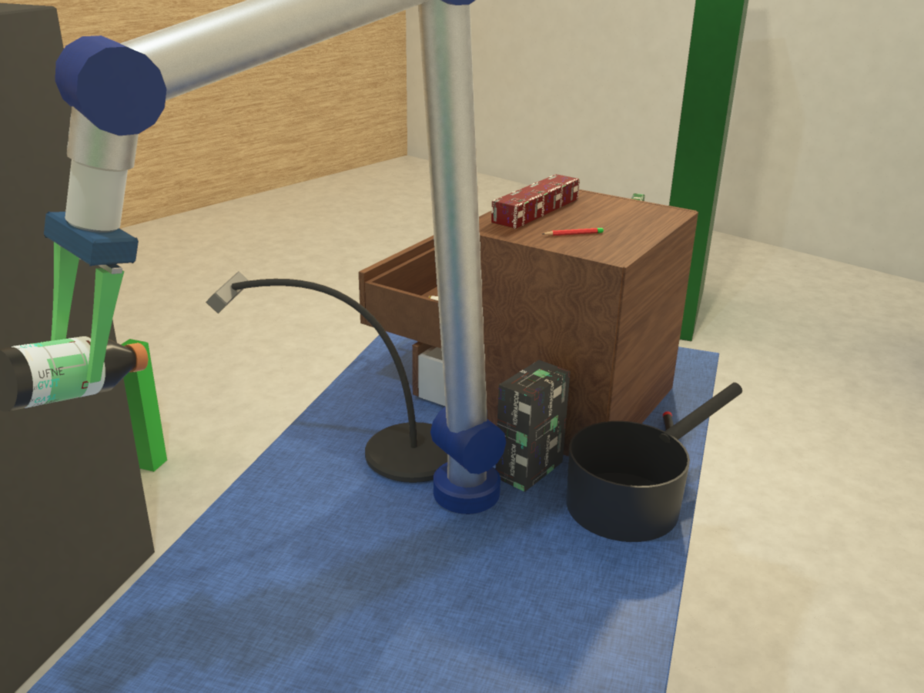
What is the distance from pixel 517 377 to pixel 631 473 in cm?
24.5

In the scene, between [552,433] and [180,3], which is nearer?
[552,433]

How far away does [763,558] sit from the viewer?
7.575 feet

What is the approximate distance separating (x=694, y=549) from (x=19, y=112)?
1909mm

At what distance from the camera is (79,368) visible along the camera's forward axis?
0.85 m

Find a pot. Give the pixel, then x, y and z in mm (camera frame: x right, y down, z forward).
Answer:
[633,466], at (265, 185, 1333)

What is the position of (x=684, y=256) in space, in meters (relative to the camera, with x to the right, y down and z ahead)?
(0.374, -0.152, 1.445)

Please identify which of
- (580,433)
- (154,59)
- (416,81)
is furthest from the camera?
(416,81)

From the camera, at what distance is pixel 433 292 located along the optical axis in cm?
167.1

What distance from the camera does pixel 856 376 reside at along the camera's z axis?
127.48 inches

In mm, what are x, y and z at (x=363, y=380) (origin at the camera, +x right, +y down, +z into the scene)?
(-184, 64, 1601)

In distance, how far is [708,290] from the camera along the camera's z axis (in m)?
3.96

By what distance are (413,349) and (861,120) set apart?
3380 mm

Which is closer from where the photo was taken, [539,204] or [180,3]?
[539,204]

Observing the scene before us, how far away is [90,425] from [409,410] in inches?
38.91

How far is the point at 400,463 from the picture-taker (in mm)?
1332

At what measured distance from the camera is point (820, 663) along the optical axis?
6.520 ft

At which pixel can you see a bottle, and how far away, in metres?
(61,371), 0.833 metres

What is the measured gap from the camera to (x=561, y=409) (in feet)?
4.31
